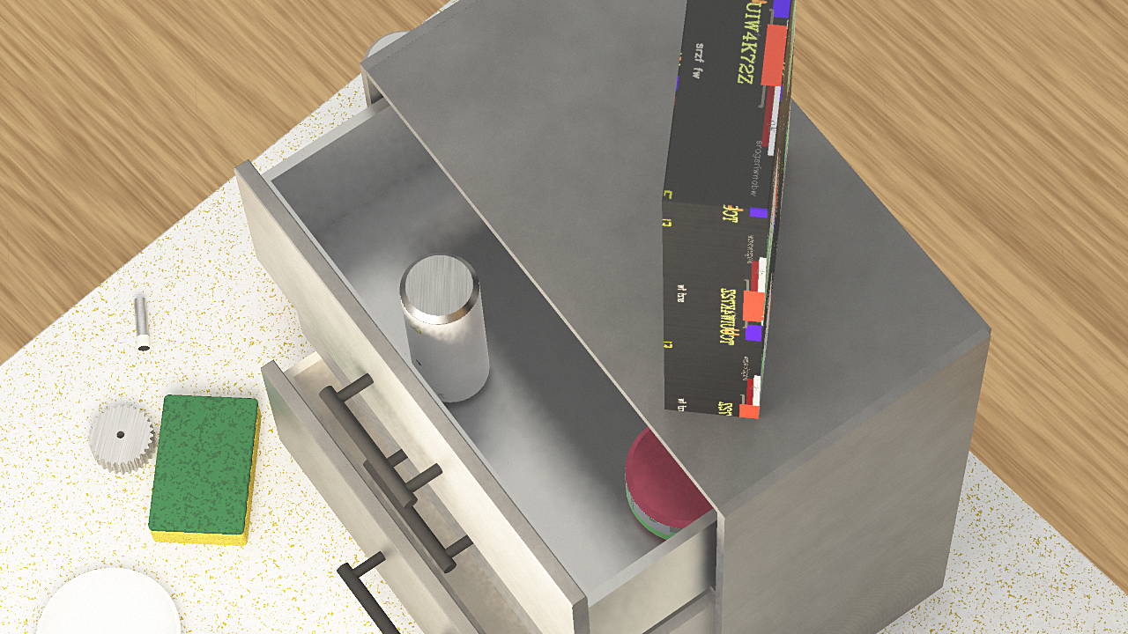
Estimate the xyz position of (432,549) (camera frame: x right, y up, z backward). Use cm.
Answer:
(-9.3, -16.4, -234.8)

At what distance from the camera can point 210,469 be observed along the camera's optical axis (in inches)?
102.31

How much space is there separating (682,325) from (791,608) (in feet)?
1.306

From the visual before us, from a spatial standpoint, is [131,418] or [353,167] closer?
[353,167]

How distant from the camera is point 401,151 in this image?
235.5 cm

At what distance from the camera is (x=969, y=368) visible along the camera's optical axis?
7.177ft

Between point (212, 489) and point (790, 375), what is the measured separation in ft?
2.013

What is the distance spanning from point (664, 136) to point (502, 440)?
24.3 cm

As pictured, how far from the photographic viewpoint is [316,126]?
2763mm

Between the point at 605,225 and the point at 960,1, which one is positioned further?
the point at 960,1

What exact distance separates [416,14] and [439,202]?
3.995ft

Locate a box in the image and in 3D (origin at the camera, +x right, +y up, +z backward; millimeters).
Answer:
(724, 202), at (91, 65, -1884)

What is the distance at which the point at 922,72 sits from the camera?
3522mm

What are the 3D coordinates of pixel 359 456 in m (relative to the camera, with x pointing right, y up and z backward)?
(-0.161, -0.110, -2.621)

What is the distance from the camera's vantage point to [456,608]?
241.8cm

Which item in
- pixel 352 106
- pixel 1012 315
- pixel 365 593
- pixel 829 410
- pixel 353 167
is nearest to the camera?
pixel 829 410

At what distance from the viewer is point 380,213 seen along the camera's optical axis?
93.69 inches

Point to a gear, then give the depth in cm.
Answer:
[122,439], 262.3 cm

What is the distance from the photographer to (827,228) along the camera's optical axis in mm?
2200
